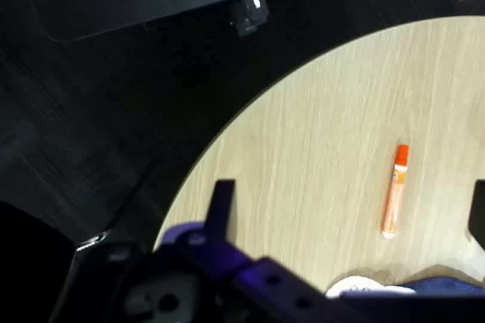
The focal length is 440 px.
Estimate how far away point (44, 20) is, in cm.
41.2
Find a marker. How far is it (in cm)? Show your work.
Pixel: (396, 191)
Edges: (386, 238), (404, 144)
Size in pixels = √((404 − 386)² + (238 − 144)²) = 96 px
Real size ≈ 13.3 cm
Distance = focal length × real size / size in pixels = 440 × 13.3 / 96 = 61.0 cm
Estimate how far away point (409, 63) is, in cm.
56.6
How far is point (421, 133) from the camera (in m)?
0.59
